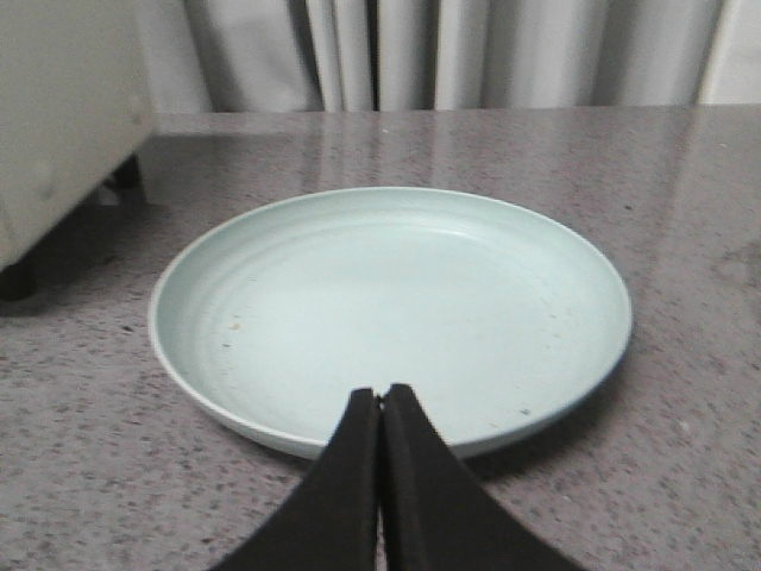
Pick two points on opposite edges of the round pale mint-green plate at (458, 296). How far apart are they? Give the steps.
Physical size ≈ 18.8 cm
Edge pixels: (150, 321), (630, 321)
Size in the image = 630 - 150 = 480 px
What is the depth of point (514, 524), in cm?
7.0
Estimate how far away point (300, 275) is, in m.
0.306
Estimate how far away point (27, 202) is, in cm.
27.5
